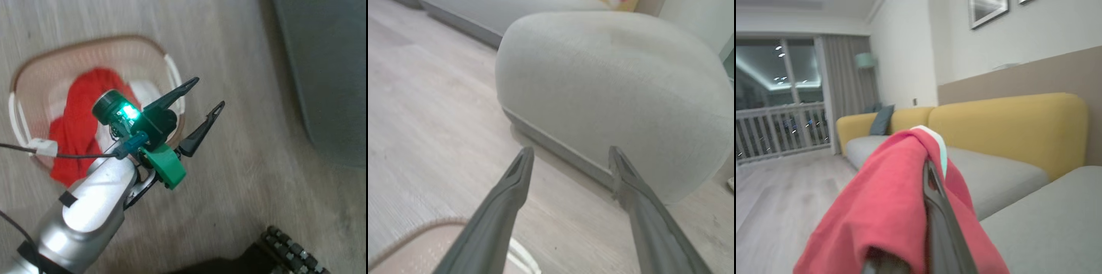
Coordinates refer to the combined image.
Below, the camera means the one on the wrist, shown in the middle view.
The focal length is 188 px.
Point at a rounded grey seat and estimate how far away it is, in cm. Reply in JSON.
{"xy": [617, 80], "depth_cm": 37.4}
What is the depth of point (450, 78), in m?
0.83
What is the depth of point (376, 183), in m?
0.42
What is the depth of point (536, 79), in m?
0.44
